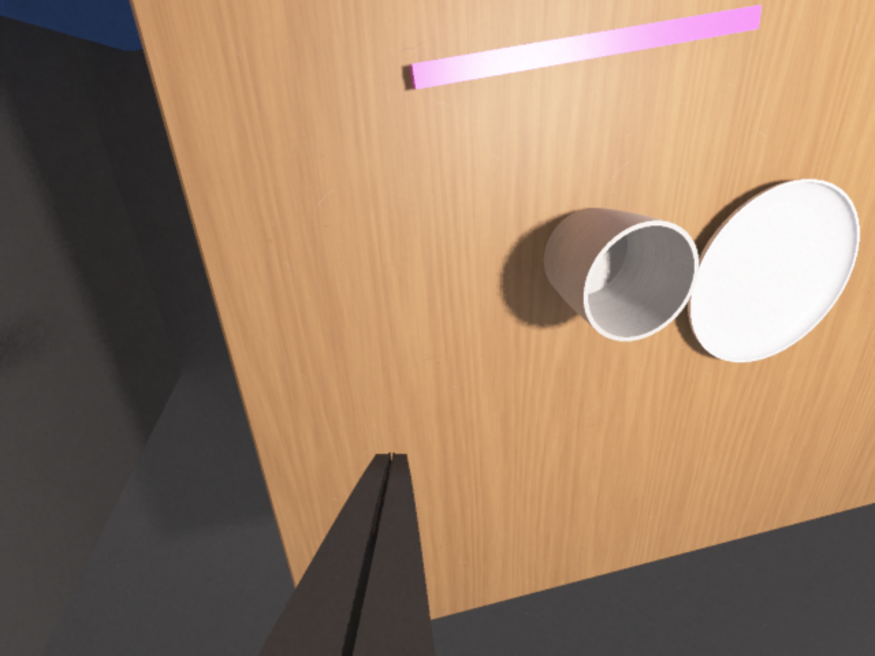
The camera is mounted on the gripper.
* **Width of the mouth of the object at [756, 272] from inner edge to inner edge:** 14.5 centimetres
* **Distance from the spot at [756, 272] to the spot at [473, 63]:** 28.2 centimetres
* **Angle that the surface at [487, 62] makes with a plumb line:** 90 degrees
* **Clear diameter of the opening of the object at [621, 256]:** 7.0 centimetres
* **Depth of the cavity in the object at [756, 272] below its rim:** 1.3 centimetres
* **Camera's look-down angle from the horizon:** 62 degrees
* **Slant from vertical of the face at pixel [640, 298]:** 4 degrees
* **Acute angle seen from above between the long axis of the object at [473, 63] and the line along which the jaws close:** 8 degrees
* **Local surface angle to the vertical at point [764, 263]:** 90 degrees
